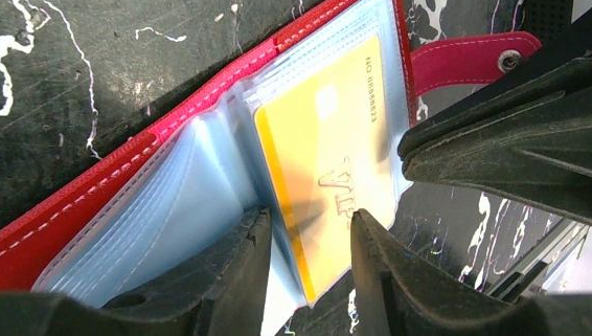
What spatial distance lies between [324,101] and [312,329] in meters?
0.115

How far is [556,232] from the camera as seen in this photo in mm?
523

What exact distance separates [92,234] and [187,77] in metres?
0.045

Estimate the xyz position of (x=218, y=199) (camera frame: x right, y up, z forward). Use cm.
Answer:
(-2.2, -0.9, 12.8)

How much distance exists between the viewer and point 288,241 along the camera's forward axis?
0.151 meters

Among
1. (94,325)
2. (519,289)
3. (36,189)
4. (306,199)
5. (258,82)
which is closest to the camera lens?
(94,325)

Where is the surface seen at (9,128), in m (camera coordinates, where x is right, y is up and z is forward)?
(-0.058, 0.008, 0.094)

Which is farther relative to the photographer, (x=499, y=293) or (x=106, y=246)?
(x=499, y=293)

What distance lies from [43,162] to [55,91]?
0.016m

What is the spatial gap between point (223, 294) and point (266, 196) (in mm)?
62

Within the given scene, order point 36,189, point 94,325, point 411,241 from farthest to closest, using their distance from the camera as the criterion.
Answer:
point 411,241, point 36,189, point 94,325

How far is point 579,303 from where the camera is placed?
0.108 feet

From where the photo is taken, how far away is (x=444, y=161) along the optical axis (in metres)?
0.156

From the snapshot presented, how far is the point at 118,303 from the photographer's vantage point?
0.247 ft

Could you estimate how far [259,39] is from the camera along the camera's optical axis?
12.9 centimetres

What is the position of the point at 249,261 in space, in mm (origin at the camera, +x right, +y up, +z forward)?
(-11, -21, 105)

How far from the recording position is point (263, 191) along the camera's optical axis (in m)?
0.139

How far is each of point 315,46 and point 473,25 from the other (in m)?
0.116

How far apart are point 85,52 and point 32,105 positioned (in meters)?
0.015

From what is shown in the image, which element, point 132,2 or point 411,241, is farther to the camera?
point 411,241

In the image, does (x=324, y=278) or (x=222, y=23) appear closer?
(x=222, y=23)

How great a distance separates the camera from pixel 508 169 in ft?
0.522

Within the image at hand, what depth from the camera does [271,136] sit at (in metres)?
0.128
